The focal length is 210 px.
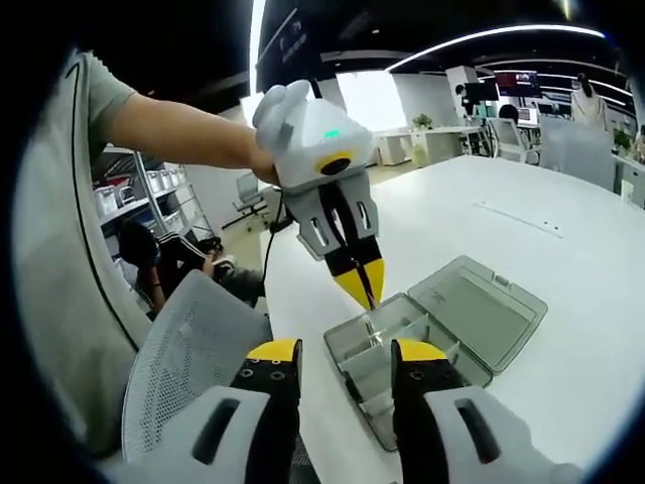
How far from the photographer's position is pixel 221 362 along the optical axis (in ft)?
0.765

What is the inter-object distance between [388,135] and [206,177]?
157.41 inches

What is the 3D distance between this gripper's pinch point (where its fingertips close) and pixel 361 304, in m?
0.066

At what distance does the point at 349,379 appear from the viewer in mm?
183

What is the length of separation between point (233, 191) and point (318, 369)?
4.457 metres

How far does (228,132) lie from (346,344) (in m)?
0.306

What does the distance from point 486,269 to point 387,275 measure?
0.570 ft

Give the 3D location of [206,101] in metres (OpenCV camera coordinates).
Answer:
(-2.594, -2.827, 2.851)

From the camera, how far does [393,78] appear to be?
12.880 ft

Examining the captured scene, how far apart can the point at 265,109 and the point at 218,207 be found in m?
4.647

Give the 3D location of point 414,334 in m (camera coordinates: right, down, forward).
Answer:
(0.087, 0.101, 0.217)

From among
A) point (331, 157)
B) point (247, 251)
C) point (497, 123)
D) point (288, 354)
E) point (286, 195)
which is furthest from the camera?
point (247, 251)

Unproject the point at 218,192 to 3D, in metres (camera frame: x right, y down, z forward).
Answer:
(-2.505, -1.112, 3.840)

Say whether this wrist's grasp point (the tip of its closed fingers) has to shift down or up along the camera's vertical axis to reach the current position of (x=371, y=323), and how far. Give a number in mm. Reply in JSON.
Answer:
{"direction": "down", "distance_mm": 44}

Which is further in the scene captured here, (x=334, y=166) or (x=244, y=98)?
(x=244, y=98)

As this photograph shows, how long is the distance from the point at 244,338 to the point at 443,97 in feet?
21.443

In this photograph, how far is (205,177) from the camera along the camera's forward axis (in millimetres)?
3655

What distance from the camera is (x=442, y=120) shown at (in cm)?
455.0

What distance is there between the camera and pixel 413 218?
52.8 cm

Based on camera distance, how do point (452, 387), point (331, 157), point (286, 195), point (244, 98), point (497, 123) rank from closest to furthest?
point (452, 387), point (331, 157), point (286, 195), point (497, 123), point (244, 98)

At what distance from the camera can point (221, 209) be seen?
4.004m

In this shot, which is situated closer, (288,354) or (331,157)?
(288,354)

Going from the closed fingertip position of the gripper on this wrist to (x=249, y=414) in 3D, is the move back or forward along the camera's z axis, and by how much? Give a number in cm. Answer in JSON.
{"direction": "back", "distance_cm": 8.0}

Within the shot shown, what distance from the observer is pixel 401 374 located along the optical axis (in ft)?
0.229

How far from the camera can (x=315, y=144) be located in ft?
0.395

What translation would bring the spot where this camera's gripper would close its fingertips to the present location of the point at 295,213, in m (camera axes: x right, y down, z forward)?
(-0.048, -0.083, 0.054)

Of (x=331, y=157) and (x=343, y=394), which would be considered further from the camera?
(x=343, y=394)
